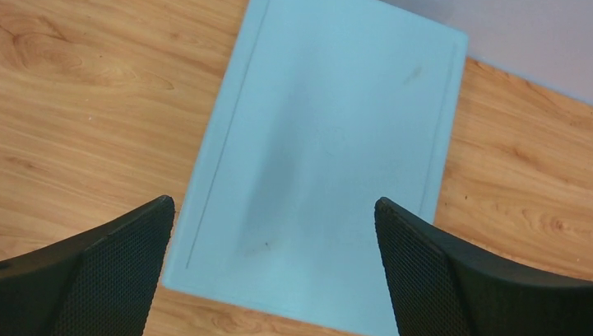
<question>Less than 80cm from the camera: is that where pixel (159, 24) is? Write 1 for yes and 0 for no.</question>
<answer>1</answer>
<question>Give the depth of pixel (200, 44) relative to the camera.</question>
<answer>About 34.8cm.</answer>
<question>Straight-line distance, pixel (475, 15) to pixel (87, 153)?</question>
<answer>About 39.2cm.</answer>
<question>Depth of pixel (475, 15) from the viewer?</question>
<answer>About 34.2cm.</answer>
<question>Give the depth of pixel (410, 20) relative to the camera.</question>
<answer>About 29.9cm.</answer>
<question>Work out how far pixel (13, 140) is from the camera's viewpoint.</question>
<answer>About 30.9cm.</answer>
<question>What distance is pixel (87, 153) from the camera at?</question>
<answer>About 32.0cm.</answer>
